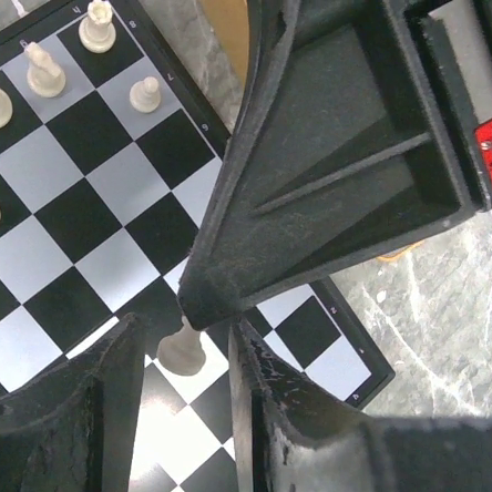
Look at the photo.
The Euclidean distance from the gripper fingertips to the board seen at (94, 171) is 124 mm.
